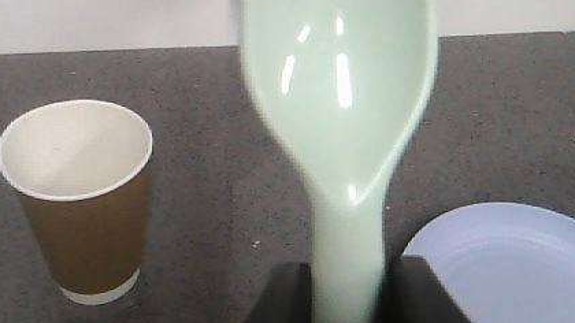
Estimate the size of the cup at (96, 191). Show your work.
Real span ≈ 13.4 cm
Edges: (52, 104), (138, 274)
Apparent span = √((138 − 52)² + (274 − 104)²) = 191 px
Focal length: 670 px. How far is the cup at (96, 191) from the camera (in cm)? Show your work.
Distance = focal length × real span / apparent span = 670 × 13.4 / 191 = 47.0 cm
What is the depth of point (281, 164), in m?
0.61
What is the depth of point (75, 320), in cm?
47.1
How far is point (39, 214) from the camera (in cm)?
39.9
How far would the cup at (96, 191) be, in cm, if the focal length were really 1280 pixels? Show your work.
Distance = focal length × real span / apparent span = 1280 × 13.4 / 191 = 89.8 cm
